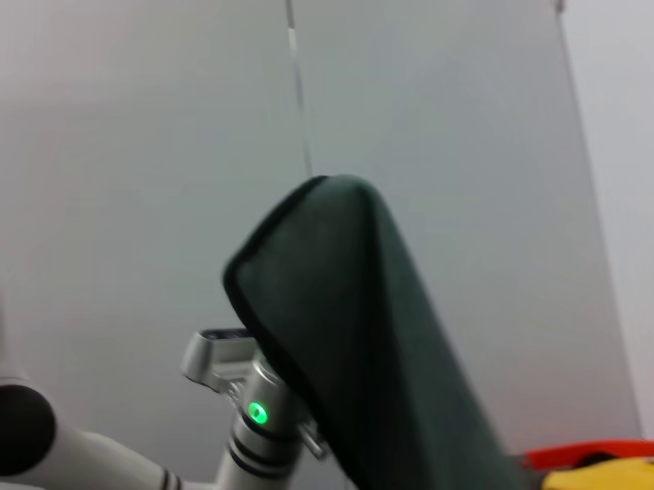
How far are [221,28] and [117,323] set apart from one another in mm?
406

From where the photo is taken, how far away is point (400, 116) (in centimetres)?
83.5

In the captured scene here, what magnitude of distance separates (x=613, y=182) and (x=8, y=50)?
785 mm

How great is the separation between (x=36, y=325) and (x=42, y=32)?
0.37m

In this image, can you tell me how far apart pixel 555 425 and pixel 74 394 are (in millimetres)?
569

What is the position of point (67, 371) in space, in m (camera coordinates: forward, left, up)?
(0.702, 0.299, -0.140)

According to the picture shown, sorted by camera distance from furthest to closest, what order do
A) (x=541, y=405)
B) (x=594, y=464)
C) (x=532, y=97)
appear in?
(x=532, y=97) > (x=541, y=405) > (x=594, y=464)

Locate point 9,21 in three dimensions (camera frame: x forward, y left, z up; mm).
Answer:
(785, 408, 284)

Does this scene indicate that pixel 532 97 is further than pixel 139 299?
Yes

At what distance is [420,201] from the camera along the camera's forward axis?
0.81m

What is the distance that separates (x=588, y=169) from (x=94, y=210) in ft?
2.12

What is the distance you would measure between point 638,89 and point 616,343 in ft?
1.05

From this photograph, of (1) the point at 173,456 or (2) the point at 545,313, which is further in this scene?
(2) the point at 545,313

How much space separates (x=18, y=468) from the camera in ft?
1.26

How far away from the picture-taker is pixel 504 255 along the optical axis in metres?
0.81

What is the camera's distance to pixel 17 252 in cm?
72.5

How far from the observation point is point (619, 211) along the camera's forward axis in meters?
0.80

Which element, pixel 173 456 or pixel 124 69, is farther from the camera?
pixel 124 69

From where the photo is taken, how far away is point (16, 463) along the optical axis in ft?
1.26

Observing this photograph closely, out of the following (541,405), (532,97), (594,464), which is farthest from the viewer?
(532,97)

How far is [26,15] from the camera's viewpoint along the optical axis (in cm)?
78.9

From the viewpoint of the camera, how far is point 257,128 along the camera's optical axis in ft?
2.64

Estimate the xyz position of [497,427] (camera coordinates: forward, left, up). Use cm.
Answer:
(75.7, -19.8, -21.9)
